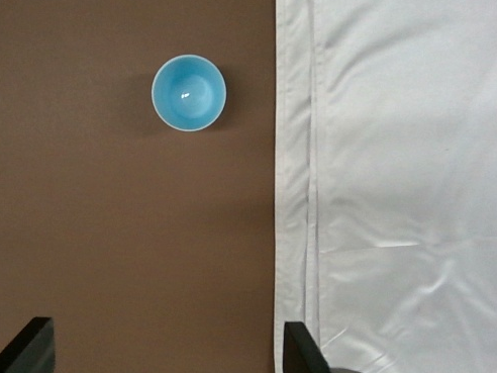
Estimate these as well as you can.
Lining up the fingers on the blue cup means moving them 0.4 cm to the right and 15.7 cm up.
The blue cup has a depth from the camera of 47.7 cm.
